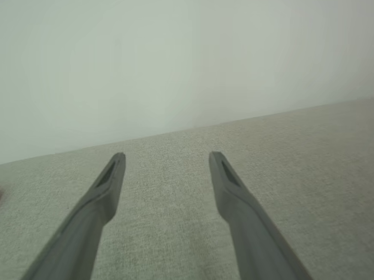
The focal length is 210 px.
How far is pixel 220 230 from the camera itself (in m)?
0.149

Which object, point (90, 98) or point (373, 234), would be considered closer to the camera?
point (373, 234)

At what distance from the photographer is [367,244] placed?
0.136m

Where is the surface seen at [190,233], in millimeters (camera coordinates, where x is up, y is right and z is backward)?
(-68, 3, -148)

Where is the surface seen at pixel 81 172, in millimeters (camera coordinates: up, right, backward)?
(-39, -126, -235)

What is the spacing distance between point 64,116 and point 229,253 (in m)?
0.429

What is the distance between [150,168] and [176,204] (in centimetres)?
6.6

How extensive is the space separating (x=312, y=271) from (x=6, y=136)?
0.549 meters

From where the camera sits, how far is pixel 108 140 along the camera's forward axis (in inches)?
18.40

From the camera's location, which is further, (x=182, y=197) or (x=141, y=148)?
(x=141, y=148)

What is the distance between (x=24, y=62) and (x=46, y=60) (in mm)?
43

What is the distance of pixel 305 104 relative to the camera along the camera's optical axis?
0.577m

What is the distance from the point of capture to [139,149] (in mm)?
276

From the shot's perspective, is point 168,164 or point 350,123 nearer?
point 168,164

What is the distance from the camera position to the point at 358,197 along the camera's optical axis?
172mm

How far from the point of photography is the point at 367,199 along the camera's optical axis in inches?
6.65

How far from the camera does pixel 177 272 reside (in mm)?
124
